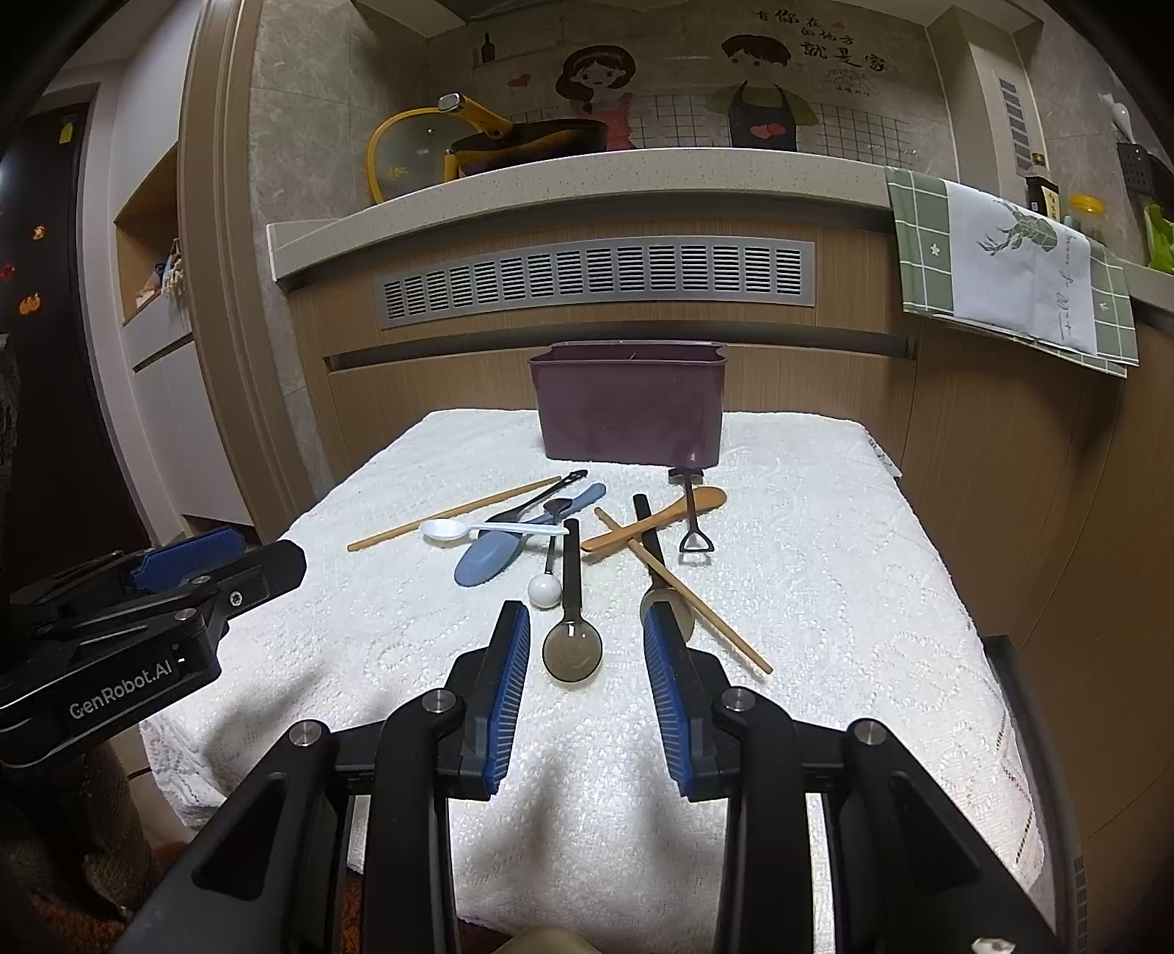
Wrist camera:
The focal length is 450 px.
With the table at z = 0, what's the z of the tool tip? about 103 millimetres
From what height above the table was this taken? about 200 millimetres
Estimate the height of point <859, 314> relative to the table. about 139 millimetres
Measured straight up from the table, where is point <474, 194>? about 303 millimetres
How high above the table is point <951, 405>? about 34 millimetres
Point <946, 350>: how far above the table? about 109 millimetres
